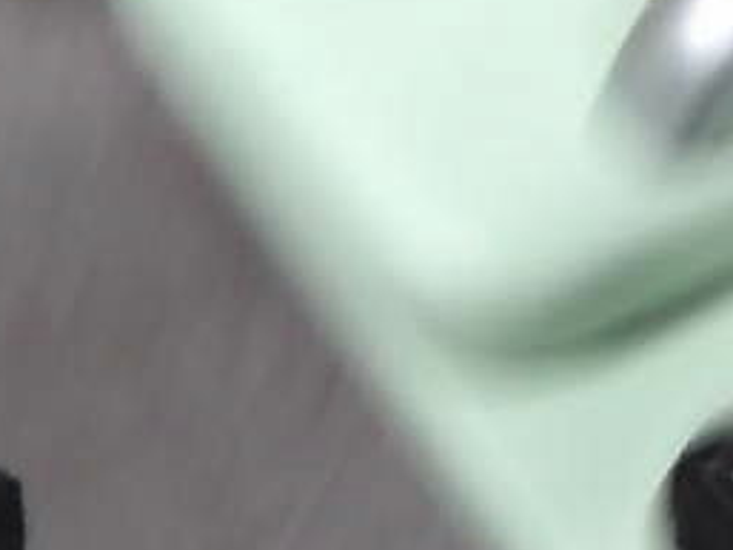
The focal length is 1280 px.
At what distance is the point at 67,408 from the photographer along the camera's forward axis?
30.3 cm

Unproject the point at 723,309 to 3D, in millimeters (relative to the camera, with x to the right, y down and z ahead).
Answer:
(70, 7, 255)

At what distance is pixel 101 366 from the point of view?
0.308 m

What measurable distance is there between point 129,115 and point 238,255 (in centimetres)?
5.4

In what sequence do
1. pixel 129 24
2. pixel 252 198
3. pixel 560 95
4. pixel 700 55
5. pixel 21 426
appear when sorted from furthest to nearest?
pixel 129 24 > pixel 252 198 > pixel 21 426 > pixel 560 95 > pixel 700 55

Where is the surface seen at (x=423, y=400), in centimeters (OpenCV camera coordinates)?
(1.1, 2.4, 25.2)

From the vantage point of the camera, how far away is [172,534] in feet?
0.946

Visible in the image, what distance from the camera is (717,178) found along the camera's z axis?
233 millimetres

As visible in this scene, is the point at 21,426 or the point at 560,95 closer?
the point at 560,95

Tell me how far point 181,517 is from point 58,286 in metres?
0.069

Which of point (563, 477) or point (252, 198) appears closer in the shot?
point (563, 477)

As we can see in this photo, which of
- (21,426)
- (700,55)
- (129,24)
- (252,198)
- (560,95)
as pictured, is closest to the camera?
(700,55)

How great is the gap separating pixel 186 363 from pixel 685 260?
0.126m

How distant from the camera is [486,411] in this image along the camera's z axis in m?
0.244

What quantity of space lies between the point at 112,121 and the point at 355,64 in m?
0.119

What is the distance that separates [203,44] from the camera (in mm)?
276

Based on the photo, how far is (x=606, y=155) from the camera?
234 millimetres

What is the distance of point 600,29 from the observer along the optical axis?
0.248 m

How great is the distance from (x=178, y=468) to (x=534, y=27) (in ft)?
0.423

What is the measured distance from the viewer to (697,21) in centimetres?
21.6

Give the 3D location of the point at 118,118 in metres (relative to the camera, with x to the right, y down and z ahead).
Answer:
(-0.067, -0.043, 0.345)

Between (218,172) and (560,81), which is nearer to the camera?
(560,81)

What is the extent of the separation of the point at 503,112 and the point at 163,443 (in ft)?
0.383
